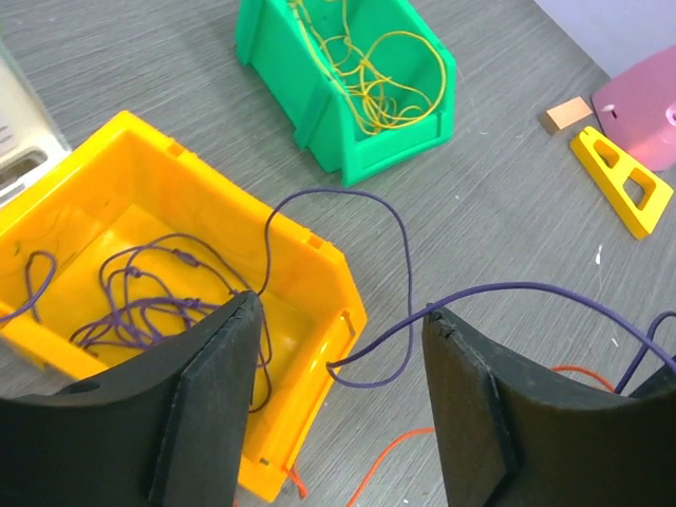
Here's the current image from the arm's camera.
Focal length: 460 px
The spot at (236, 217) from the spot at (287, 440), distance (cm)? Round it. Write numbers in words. twelve centimetres
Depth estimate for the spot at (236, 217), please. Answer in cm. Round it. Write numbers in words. twenty-five centimetres
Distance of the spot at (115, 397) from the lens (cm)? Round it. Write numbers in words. seven centimetres
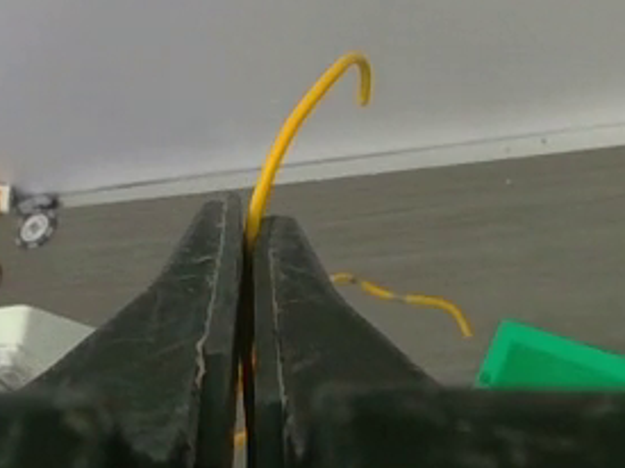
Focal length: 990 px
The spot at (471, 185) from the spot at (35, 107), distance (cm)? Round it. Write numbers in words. thirty-five centimetres
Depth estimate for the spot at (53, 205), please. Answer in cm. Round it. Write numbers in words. eighty-six centimetres
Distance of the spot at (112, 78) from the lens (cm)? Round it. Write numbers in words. seventy-three centimetres
